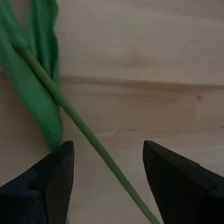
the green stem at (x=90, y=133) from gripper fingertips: 2.3 cm.
